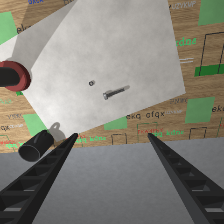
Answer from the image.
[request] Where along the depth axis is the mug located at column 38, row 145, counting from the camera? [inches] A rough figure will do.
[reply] 13in
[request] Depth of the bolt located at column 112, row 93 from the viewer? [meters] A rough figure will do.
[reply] 0.33m
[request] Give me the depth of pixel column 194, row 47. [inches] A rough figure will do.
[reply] 12in
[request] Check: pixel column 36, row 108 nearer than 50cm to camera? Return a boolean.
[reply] true
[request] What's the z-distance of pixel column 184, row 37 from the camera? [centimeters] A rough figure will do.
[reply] 29cm
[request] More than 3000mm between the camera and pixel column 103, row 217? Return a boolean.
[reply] false
